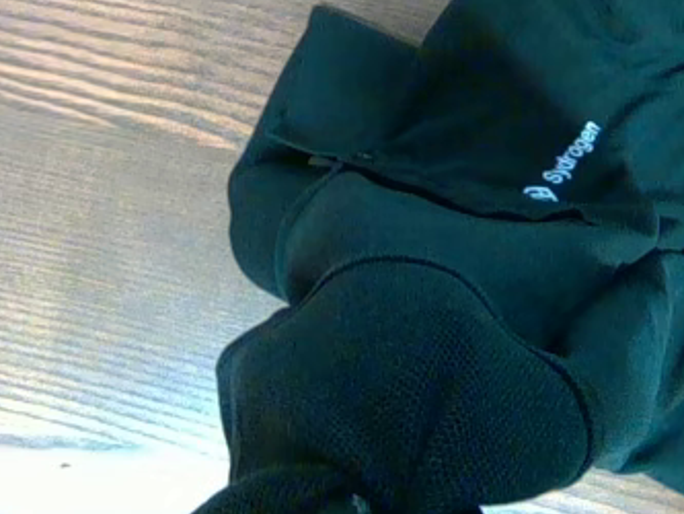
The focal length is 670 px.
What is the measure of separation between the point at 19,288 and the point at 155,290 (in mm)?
78

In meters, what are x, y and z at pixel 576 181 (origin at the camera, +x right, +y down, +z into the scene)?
(0.138, -0.044, 0.382)

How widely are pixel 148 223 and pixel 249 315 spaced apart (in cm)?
8.1

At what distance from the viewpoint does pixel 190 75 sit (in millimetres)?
413

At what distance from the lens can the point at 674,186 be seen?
38.6 centimetres

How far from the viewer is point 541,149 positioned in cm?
38.2

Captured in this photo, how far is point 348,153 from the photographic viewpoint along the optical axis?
382 mm

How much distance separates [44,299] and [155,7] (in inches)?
7.37

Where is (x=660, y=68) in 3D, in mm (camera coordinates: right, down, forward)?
(192, -114, 386)

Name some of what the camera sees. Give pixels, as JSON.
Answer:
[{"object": "black T-shirt", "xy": [561, 297]}]

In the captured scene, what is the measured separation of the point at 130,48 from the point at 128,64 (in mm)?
10

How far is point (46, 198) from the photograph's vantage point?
0.408 meters

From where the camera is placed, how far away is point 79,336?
40.1 centimetres

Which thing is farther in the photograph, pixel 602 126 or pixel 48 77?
pixel 48 77

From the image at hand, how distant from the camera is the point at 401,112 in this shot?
393mm

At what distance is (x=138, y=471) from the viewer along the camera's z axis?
0.394m
